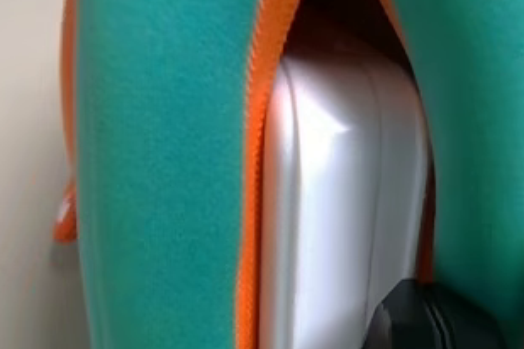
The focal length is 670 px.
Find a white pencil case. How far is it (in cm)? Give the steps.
Position in the image: (336, 258)
Edge pixels: (261, 251), (415, 256)
Size in the image = sqrt((415 - 261)^2 + (256 - 251)^2) = 154 px
Real size ≈ 2.9 cm
Distance = focal length * real size / size in the image = 670 * 2.9 / 154 = 12.6 cm
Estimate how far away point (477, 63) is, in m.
0.10
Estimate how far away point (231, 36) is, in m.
0.10
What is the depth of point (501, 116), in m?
0.10
